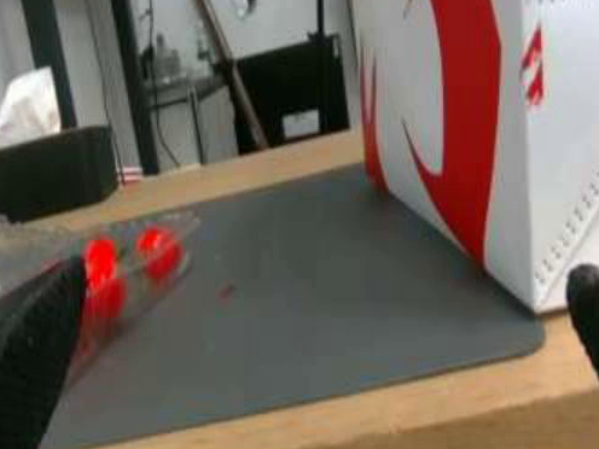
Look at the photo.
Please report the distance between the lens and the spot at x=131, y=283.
about 0.340 m
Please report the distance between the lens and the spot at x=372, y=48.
about 0.394 m
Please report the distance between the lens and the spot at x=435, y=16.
about 0.294 m
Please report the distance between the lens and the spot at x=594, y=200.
about 0.247 m
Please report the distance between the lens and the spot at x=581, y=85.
about 0.237 m
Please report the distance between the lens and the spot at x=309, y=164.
about 0.685 m
